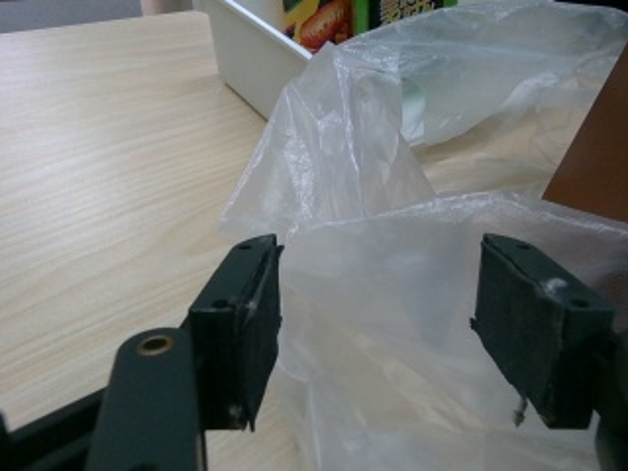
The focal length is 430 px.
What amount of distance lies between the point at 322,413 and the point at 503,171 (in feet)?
0.735

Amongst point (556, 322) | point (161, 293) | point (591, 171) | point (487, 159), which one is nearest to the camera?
point (556, 322)

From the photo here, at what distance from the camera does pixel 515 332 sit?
8.2cm

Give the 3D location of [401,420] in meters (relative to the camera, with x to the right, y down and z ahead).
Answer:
(0.037, 0.079, 0.178)

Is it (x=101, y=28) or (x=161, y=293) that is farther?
(x=101, y=28)

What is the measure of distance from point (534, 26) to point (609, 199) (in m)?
0.168

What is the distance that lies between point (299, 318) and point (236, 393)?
13.2 cm

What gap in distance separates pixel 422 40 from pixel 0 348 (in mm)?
249

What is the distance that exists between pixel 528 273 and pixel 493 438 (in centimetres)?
12.5

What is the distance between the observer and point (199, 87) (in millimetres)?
379

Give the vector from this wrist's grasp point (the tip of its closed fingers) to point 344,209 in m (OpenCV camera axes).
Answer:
(-0.007, -0.017, 0.038)

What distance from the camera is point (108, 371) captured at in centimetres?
19.2

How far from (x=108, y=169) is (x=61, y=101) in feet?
0.345

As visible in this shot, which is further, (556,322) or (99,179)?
(99,179)

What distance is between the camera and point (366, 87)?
0.181 metres

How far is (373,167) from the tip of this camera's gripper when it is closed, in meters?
0.065

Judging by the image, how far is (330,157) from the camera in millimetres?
156

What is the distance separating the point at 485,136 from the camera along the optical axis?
316 mm

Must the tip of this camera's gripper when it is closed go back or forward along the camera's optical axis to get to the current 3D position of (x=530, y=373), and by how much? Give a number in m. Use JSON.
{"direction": "back", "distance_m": 0.037}

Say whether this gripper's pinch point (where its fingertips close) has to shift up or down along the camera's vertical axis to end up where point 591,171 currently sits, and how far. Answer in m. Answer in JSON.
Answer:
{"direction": "up", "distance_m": 0.030}

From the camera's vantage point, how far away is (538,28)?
247 mm

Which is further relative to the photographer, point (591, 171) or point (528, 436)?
point (528, 436)

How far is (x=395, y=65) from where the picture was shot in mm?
202

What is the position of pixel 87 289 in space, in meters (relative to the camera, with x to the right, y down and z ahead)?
(-0.113, 0.027, 0.222)

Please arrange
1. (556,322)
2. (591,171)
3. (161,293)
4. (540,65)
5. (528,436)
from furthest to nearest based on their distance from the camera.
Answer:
(540,65)
(161,293)
(528,436)
(591,171)
(556,322)

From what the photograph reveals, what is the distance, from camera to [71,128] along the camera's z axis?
1.054 ft

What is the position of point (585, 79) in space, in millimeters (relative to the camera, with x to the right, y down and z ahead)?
(179, -103, 266)
